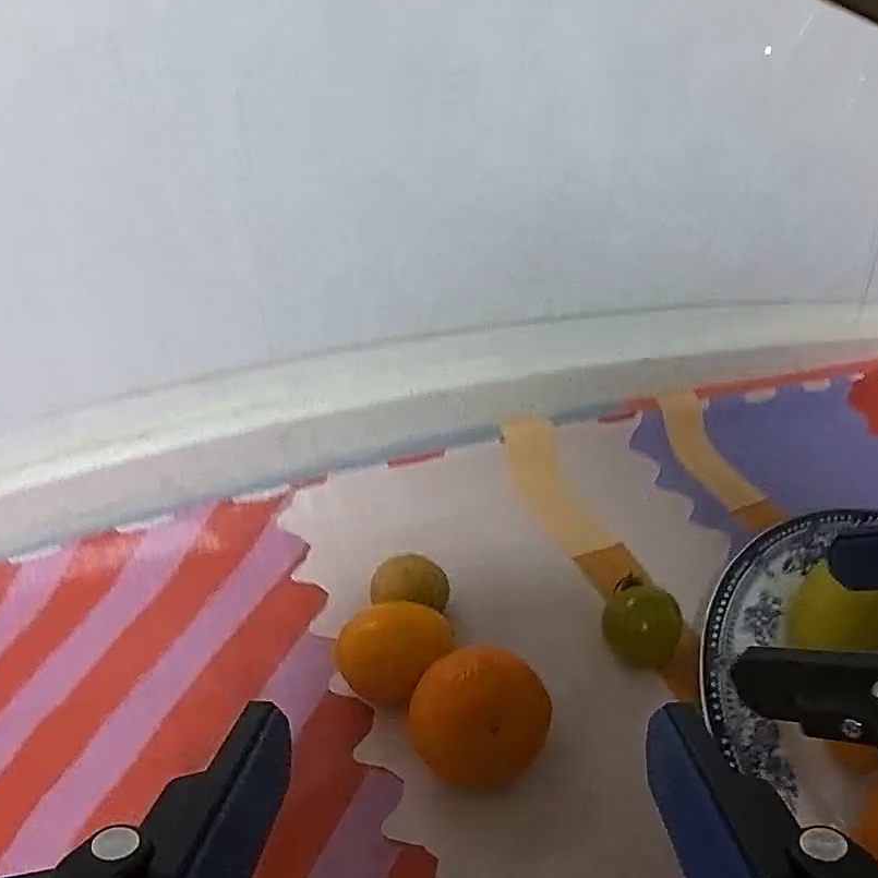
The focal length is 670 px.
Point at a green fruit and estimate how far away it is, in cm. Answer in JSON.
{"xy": [640, 624], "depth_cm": 21.7}
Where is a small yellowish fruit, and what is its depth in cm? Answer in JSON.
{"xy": [408, 582], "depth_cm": 22.7}
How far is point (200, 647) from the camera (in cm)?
22.6
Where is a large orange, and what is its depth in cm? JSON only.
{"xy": [479, 717], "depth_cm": 17.5}
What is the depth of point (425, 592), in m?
0.229
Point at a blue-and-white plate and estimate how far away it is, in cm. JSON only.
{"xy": [728, 629], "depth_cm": 22.6}
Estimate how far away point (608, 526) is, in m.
0.283
